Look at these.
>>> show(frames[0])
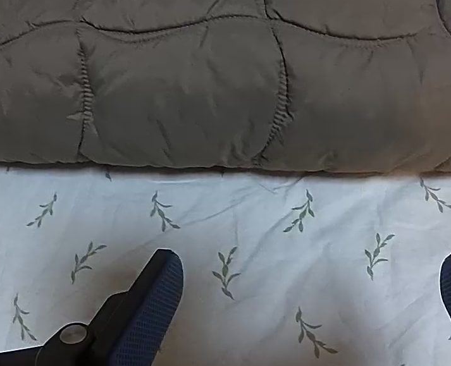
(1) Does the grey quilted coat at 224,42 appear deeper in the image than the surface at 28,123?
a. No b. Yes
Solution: a.
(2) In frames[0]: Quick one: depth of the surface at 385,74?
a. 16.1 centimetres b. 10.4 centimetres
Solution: a.
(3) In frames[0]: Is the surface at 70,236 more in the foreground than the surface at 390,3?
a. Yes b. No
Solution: b.
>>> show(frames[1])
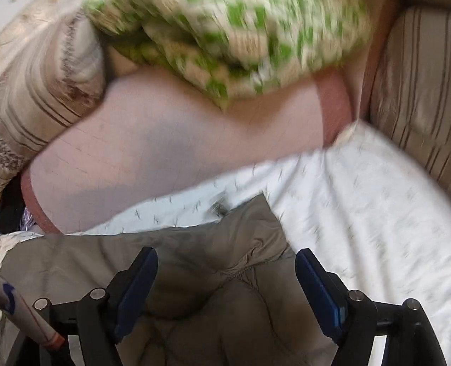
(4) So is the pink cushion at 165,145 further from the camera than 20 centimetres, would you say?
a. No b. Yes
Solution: b.
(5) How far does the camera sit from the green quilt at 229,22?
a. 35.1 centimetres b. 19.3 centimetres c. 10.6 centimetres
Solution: b.
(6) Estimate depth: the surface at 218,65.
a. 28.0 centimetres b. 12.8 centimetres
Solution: a.
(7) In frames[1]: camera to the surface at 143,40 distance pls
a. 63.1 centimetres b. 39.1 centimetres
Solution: b.
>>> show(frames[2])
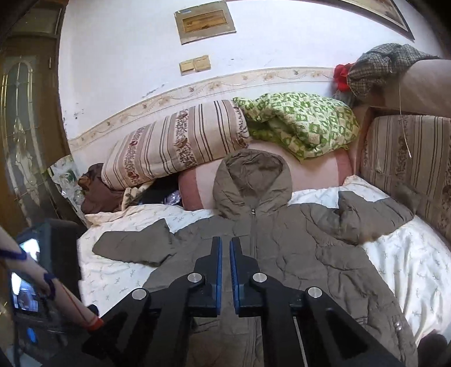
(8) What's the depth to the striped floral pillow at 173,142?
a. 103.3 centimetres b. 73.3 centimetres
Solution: b.
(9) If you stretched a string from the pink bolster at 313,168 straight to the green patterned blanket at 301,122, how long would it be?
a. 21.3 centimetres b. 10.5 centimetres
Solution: a.
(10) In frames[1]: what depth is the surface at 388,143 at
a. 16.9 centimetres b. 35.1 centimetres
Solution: b.
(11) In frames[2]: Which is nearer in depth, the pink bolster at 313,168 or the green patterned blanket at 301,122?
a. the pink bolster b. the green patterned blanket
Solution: b.
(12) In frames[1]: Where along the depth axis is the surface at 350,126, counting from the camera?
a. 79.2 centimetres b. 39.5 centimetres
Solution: b.
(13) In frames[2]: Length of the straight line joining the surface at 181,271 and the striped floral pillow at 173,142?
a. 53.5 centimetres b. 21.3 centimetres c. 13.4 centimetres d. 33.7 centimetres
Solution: a.
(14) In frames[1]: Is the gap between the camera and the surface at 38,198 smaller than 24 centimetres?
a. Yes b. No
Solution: b.
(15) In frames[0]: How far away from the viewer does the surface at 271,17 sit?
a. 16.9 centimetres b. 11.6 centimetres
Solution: a.
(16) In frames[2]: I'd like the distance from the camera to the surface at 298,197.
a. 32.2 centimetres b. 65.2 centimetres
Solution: b.
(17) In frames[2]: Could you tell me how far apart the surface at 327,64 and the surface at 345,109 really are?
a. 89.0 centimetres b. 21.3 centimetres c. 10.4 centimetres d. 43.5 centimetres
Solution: d.
